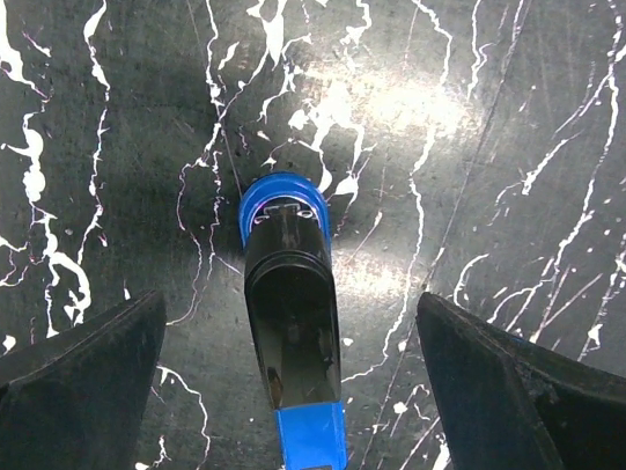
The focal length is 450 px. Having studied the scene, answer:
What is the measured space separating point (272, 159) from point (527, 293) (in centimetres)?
13.4

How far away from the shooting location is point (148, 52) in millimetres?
169

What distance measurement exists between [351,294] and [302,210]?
0.064m

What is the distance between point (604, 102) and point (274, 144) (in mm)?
138

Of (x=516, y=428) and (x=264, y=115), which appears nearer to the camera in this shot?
(x=516, y=428)

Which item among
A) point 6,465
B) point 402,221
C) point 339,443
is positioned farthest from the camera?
point 402,221

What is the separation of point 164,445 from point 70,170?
0.463ft

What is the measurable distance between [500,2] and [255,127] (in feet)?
0.345

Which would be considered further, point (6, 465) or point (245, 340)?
point (245, 340)

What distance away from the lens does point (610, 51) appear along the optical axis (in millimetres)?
186

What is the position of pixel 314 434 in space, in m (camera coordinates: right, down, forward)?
(0.000, 0.076, 0.169)

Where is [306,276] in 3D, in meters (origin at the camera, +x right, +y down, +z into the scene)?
(-0.002, 0.012, 0.129)

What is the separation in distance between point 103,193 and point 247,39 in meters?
0.084

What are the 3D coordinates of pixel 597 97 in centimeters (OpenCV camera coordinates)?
(11.7, -5.6, 19.1)

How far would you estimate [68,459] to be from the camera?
0.084 metres

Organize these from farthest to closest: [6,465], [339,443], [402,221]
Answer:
1. [402,221]
2. [339,443]
3. [6,465]

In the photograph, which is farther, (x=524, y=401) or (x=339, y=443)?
(x=339, y=443)

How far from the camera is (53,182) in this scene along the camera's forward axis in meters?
0.180

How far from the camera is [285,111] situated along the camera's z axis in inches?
7.11

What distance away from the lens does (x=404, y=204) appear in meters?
0.197

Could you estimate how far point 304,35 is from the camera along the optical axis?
173 millimetres

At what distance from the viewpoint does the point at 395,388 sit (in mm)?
225

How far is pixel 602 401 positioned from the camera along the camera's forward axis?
63 millimetres
